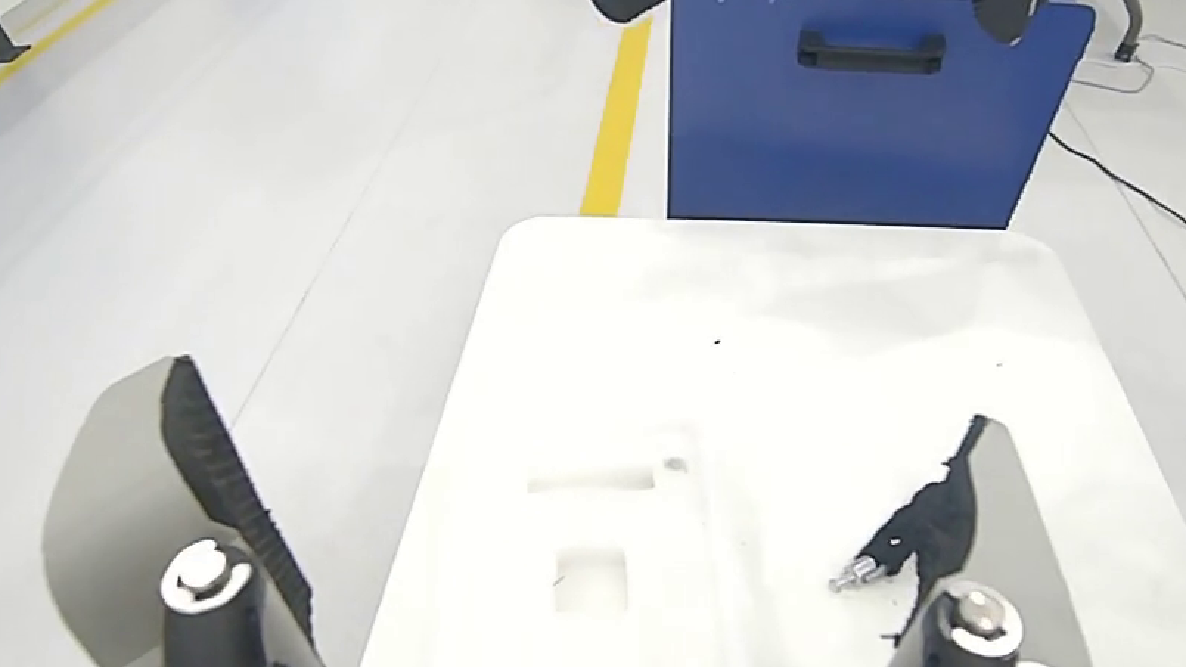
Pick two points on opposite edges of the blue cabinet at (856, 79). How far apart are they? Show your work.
Actual size ≈ 40.6 cm
Endpoints: (669, 73), (1067, 86)
Size in pixels = √((1067 - 669)² + (86 - 73)²) = 398 px
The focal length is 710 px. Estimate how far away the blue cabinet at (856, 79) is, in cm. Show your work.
Depth = focal length × actual size / size in pixels = 710 × 40.6 / 398 = 72.4 cm
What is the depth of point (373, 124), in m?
2.158
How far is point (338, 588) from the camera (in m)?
1.174
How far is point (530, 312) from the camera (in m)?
0.713
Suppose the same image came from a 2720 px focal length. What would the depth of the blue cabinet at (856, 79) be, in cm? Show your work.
Depth = focal length × actual size / size in pixels = 2720 × 40.6 / 398 = 277.5 cm
